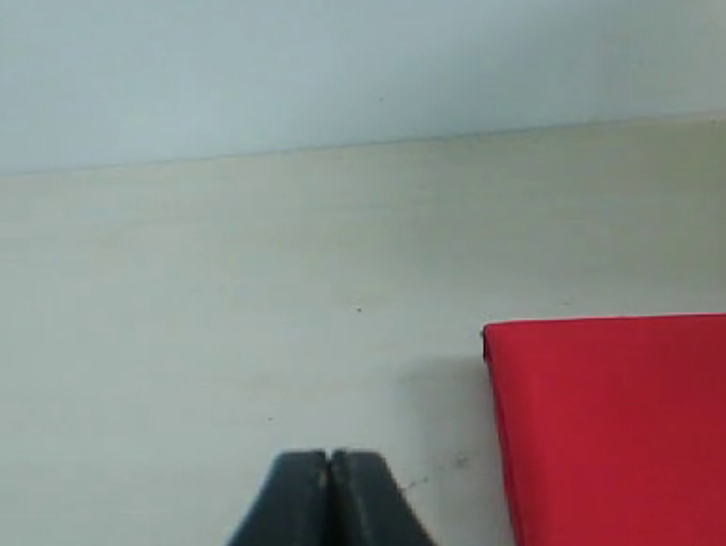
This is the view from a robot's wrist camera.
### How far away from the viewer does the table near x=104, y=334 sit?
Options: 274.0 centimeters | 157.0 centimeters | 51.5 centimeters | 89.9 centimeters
51.5 centimeters

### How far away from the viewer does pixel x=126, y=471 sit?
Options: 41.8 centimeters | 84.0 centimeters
41.8 centimeters

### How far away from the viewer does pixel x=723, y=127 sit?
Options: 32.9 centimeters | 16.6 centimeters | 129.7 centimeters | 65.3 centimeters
65.3 centimeters

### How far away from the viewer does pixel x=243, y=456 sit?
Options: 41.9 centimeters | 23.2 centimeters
41.9 centimeters

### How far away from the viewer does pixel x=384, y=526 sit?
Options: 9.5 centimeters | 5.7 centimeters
9.5 centimeters

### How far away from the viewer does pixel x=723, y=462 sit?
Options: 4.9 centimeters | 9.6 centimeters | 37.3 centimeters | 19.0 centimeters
37.3 centimeters

